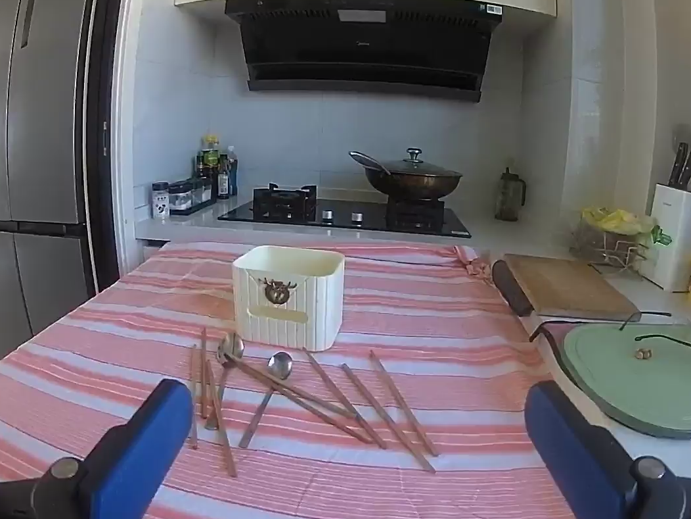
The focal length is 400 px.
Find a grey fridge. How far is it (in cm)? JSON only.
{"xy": [22, 128], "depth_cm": 99.2}
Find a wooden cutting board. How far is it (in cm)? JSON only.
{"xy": [559, 289], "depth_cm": 70.5}
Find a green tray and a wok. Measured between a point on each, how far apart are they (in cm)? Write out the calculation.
Green tray: at (683, 393), depth ~ 37.3 cm
Wok: at (409, 179), depth ~ 118.6 cm
Gap in the image plane ~ 49.2 cm
Depth gap = 118.6 - 37.3 = 81.3 cm
Distance = sqrt(gap in the image plane**2 + depth gap**2) = sqrt(49.2**2 + 81.3**2) = 95.0 cm
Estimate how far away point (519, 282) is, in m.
0.769
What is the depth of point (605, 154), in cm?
101.3
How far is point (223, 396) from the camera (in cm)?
48.8
